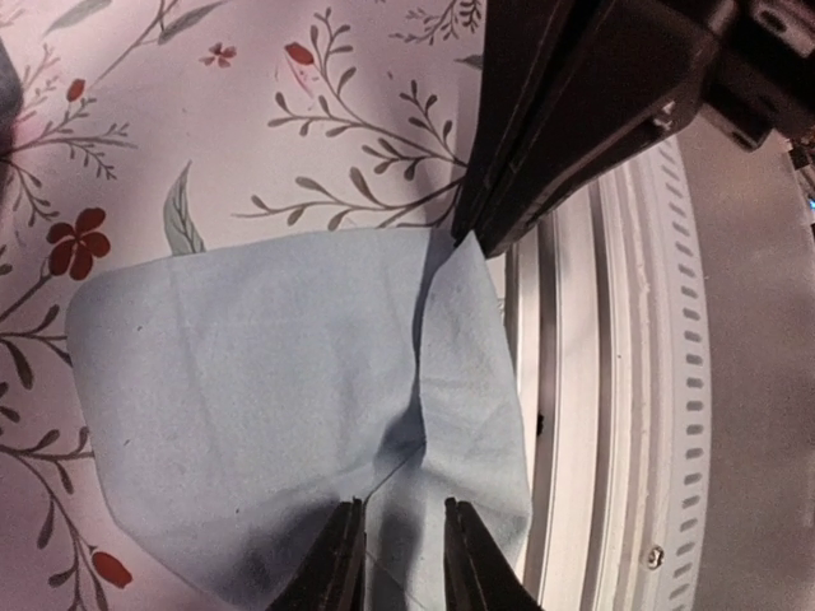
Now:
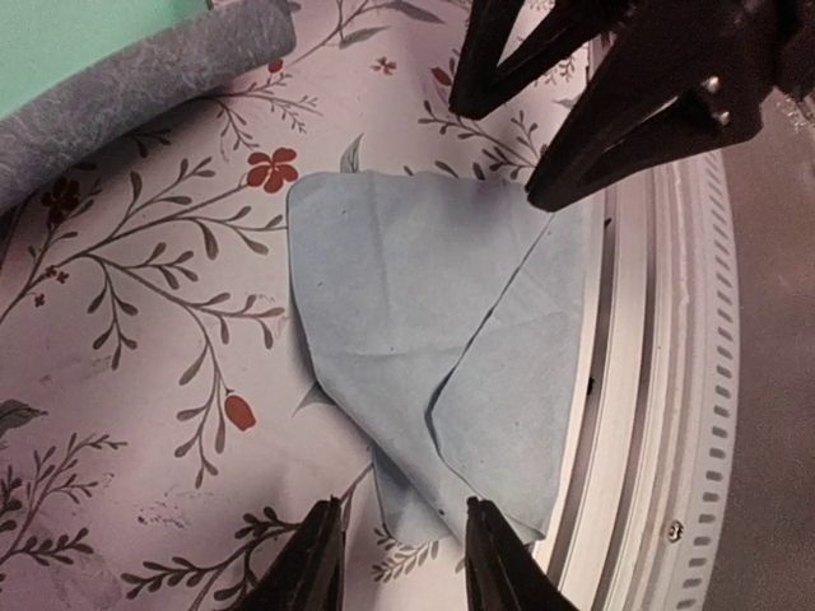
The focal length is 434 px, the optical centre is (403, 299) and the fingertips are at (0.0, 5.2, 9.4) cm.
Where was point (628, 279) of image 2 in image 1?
[574, 274]
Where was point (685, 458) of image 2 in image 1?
[659, 477]
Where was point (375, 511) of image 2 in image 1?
out of view
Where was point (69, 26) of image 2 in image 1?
out of view
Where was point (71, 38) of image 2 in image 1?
out of view
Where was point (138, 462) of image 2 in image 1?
out of view
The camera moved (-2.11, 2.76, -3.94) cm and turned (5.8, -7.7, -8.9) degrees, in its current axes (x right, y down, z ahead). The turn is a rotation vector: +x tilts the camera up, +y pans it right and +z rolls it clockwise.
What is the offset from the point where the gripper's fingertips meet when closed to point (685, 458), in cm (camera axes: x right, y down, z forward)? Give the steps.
In image 1: (659, 477)
Lens distortion: large, but it mostly cancels out here
Corrected for the turn = (659, 477) rotated by (-5.8, 7.7, 8.9) degrees = (722, 600)
Disparity in y = 600 - 458 = 142 px
Pixels from centre = 600 - 299 = 301 px
Depth = (focal length × move down - pixels from centre × move ahead) / disparity = (434 × 2.76 - 301 × (-3.94)) / 142 = (1197.84 - (-1185.94)) / 142 = 2383.78 / 142 = 16.8 cm
Right of the camera ≈ 13.5 cm
Down from the camera ≈ 7.6 cm
From the fingertips = (right, down, depth) - fingertips = (13.5, 7.6, 16.8) - (0.0, 5.2, 9.4) = (13.5, 2.4, 7.4) cm
If I closed now, would that point be between the fingertips? no
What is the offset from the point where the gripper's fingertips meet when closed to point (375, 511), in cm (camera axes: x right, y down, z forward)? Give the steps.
In image 1: out of view, so can't triangulate
Depth ≈ 11.8 cm
Right of the camera ≈ -0.9 cm
Down from the camera ≈ 6.3 cm
From the fingertips = (right, down, depth) - fingertips = (-0.9, 6.3, 11.8) - (0.0, 5.2, 9.4) = (-0.9, 1.1, 2.4) cm
If I closed now, would that point be between the fingertips? no
